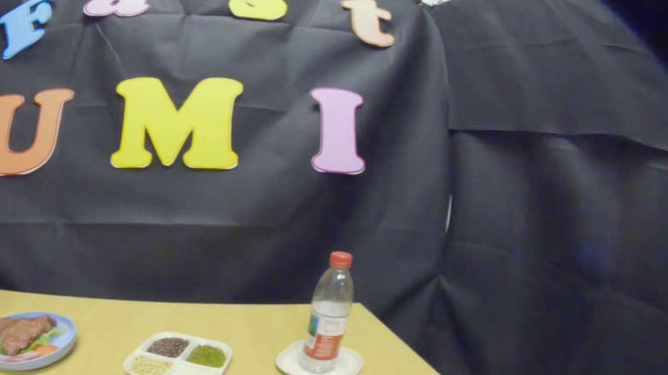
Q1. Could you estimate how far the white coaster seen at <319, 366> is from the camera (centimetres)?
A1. 44.5 centimetres

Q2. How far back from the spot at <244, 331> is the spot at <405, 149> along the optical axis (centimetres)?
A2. 49.8 centimetres

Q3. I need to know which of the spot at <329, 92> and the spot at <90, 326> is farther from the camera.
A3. the spot at <329, 92>

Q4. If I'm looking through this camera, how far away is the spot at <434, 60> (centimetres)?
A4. 111.2 centimetres

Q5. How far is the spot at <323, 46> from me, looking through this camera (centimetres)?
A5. 100.5 centimetres

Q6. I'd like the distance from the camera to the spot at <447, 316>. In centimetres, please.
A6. 99.0 centimetres

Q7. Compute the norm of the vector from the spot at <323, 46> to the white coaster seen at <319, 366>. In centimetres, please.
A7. 104.6 centimetres

